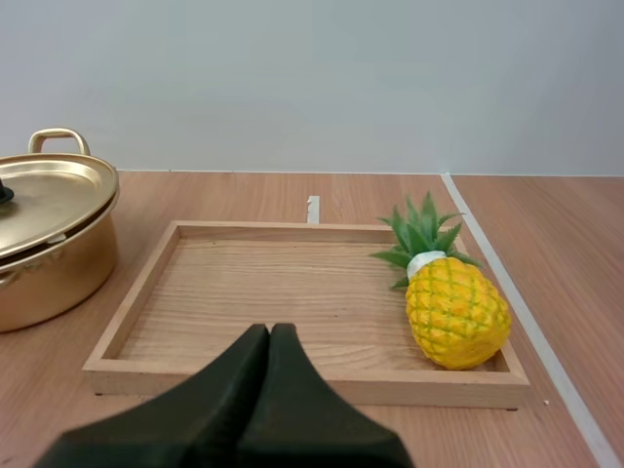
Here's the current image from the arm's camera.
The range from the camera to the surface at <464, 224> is 38.6 cm.
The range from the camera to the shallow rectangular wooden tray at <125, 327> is 25.4 cm.
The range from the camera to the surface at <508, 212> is 40.7 cm.
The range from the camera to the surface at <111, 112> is 43.7 cm.
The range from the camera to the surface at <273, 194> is 43.6 cm.
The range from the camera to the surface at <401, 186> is 45.2 cm.
